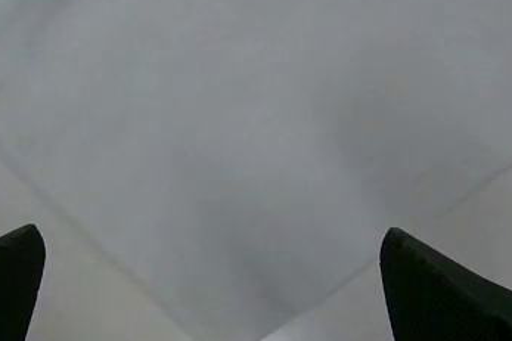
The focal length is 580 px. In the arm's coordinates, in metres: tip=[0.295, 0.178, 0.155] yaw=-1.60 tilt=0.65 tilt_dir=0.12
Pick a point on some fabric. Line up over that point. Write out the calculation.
Fabric: pixel (251, 39)
Spot straight below the gripper: (254, 139)
Error right in the picture ≈ -0.002 m
Error up in the picture ≈ 0.049 m
Picture right, in the arm's axes = (cos(yaw), sin(yaw)) = (cos(-1.60), sin(-1.60)) = (-0.029, -1.000)
Picture up, in the arm's axes = (-sin(yaw), cos(yaw)) = (1.000, -0.029)
Move = error right × picture right + error up × picture up = -0.002 × (-0.029, -1.000) + 0.049 × (1.000, -0.029) = (0.049, 0.001) m
Goal = tip + move = (0.295, 0.178) + (0.049, 0.001) = (0.344, 0.179) m
Distance to move = √(0.049² + 0.001²) = 0.049 m
Lined up already (within 0.02 m)? 0.049 ≥ 0.02, so no
